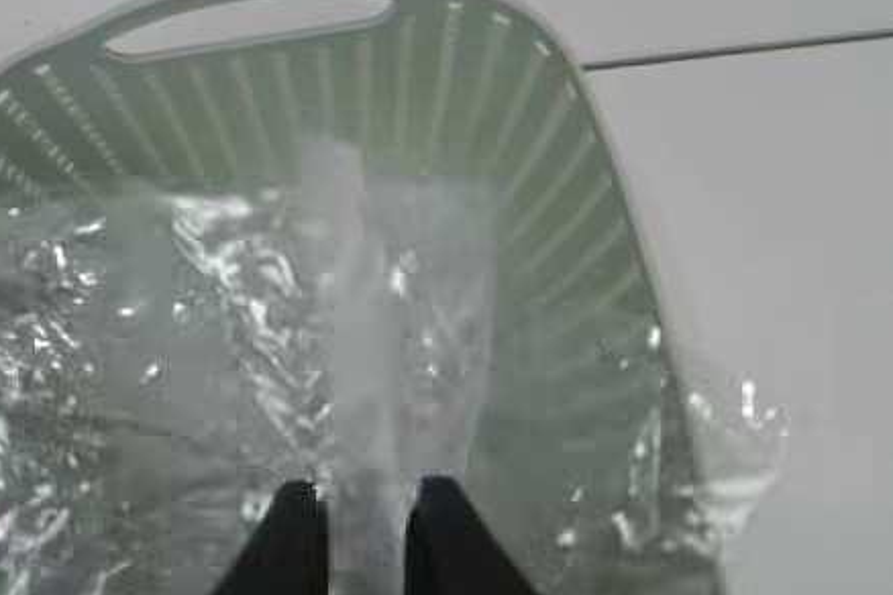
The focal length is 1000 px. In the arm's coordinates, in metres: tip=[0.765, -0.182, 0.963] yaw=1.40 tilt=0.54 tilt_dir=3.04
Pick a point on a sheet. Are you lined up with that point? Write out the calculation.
Sheet: pixel (184, 359)
Going straight down, the gripper lands at: (375, 455)
Offset right in the picture ≈ -0.052 m
Offset up in the picture ≈ 0.027 m
Picture right, in the arm's axes = (cos(yaw), sin(yaw)) = (cos(1.40), sin(1.40)) = (0.170, 0.985)
Picture up, in the arm's axes = (-sin(yaw), cos(yaw)) = (-0.985, 0.170)
Move = offset right · picture right + offset up · picture up = -0.052 · (0.170, 0.985) + 0.027 · (-0.985, 0.170) = (-0.035, -0.047) m
New position = tip + move = (0.765, -0.182) + (-0.035, -0.047) = (0.730, -0.229) m
Distance to move = √((-0.035)² + (-0.047)²) = 0.059 m
Lined up (within 0.02 m)? 0.059 ≥ 0.02, so no
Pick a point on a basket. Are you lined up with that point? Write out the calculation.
Basket: pixel (21, 135)
Going straight down, the gripper lands at: (375, 455)
Offset right in the picture ≈ -0.085 m
Offset up in the picture ≈ 0.080 m
Picture right, in the arm's axes = (cos(yaw), sin(yaw)) = (cos(1.40), sin(1.40)) = (0.170, 0.985)
Picture up, in the arm's axes = (-sin(yaw), cos(yaw)) = (-0.985, 0.170)
Move = offset right · picture right + offset up · picture up = -0.085 · (0.170, 0.985) + 0.080 · (-0.985, 0.170) = (-0.093, -0.070) m
New position = tip + move = (0.765, -0.182) + (-0.093, -0.070) = (0.672, -0.252) m
Distance to move = √((-0.093)² + (-0.070)²) = 0.116 m
Lined up (within 0.02 m)? 0.116 ≥ 0.02, so no
